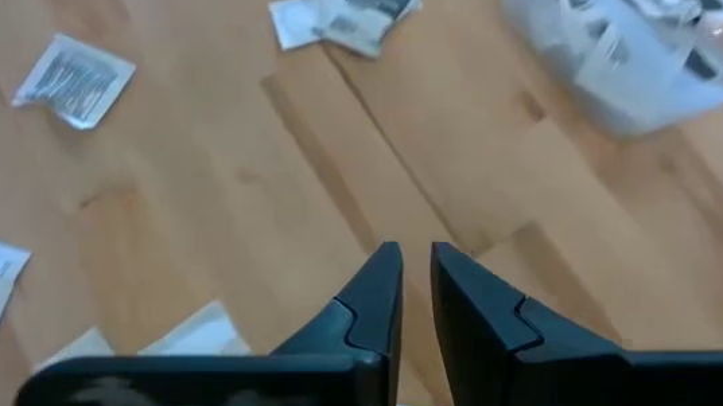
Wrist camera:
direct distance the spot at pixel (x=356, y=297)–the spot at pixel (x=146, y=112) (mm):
234
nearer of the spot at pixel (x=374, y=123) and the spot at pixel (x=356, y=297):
spot at pixel (x=356, y=297)
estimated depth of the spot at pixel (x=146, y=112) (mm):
260
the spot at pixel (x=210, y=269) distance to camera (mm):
241
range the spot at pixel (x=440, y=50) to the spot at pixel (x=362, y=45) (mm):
47
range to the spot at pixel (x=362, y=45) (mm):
258
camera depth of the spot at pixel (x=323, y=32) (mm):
262
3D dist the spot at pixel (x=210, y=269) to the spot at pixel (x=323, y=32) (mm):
151
